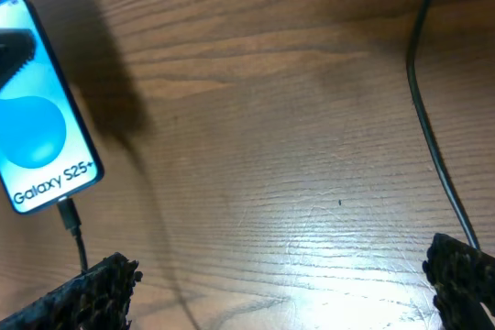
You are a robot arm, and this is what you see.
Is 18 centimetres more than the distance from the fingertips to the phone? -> No
